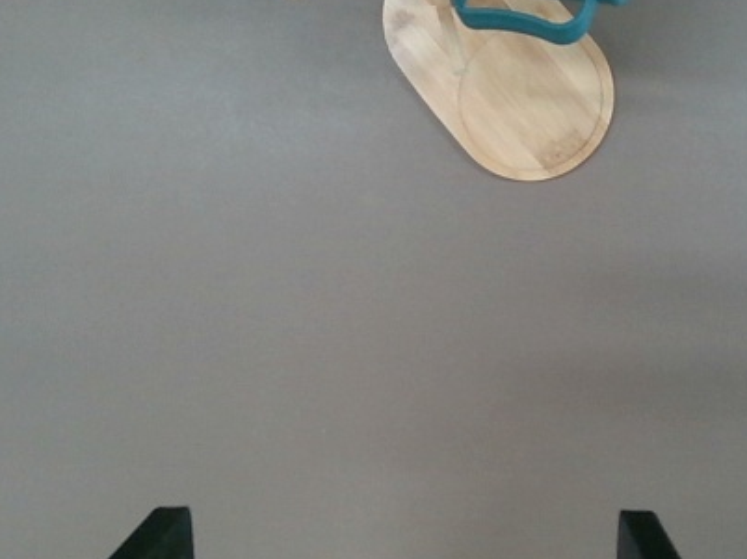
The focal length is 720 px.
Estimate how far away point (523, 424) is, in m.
0.648
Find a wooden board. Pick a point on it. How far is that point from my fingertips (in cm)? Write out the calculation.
Where the fingertips would meet: pixel (404, 553), depth ≈ 16.4 cm
Wooden board: pixel (528, 104), depth ≈ 59.9 cm
Forward = object depth − fingertip depth = 59.9 − 16.4 = 43.5 cm
Right of the fingertips ≈ 7.6 cm
Down from the fingertips ≈ -20.9 cm
Straight-line distance = √(forward² + right² + down²) = √(43.5² + 7.6² + (-20.9)²) = 48.9 cm
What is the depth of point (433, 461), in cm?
65.5
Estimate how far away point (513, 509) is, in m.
0.660
